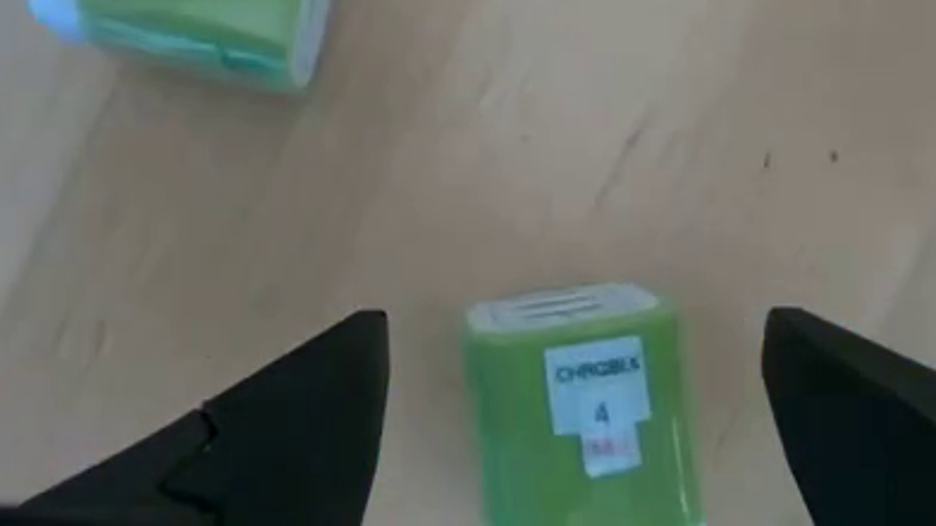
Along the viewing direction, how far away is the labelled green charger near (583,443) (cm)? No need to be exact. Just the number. 11
